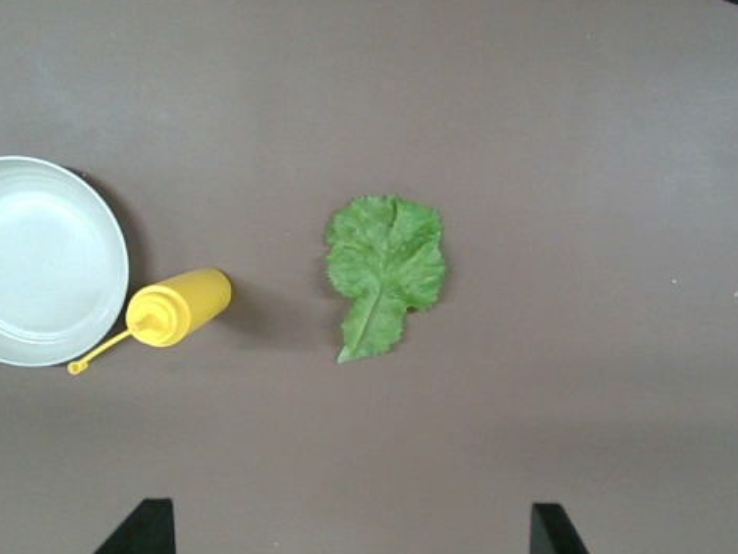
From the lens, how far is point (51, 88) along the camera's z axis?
1.924ft

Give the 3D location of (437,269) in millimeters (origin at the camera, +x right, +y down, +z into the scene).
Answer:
(64, -7, 568)

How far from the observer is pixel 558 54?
562 millimetres

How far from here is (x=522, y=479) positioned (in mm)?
612

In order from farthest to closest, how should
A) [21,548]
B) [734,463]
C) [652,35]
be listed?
[21,548], [734,463], [652,35]

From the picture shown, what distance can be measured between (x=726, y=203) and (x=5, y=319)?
0.71 m

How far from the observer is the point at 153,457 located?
0.63 meters

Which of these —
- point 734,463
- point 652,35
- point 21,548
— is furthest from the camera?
point 21,548

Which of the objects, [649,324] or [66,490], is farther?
[66,490]

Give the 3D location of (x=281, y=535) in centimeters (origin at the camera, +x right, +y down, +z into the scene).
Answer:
(-9.1, 27.2, 63.1)

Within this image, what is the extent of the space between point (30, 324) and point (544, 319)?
50.5 centimetres

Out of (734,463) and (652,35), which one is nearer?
(652,35)

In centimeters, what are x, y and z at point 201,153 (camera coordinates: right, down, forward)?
(-15.8, -11.7, 58.8)

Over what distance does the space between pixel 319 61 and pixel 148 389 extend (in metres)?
0.36

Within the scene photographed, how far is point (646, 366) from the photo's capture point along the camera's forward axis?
59.3cm

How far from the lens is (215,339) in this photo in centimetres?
60.9

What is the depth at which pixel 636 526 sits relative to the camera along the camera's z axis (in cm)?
61.3

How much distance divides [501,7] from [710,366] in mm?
406

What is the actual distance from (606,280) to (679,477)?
0.22 metres

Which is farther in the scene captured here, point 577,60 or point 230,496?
point 230,496

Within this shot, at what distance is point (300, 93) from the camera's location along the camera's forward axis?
57.7cm

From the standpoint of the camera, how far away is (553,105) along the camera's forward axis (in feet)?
1.86

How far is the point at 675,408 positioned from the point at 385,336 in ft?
1.00
